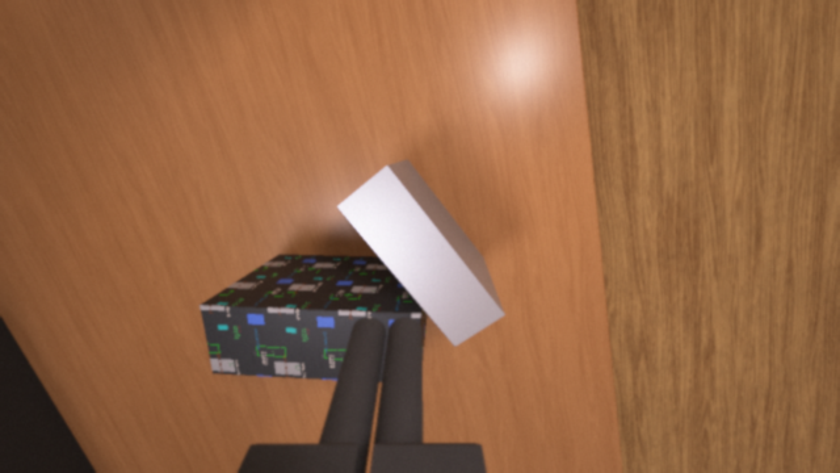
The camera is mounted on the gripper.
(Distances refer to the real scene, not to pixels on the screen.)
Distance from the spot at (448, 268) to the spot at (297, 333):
15 centimeters
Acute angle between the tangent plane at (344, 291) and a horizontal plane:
90°
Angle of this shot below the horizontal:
74°
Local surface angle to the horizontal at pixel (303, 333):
0°
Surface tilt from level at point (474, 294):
0°
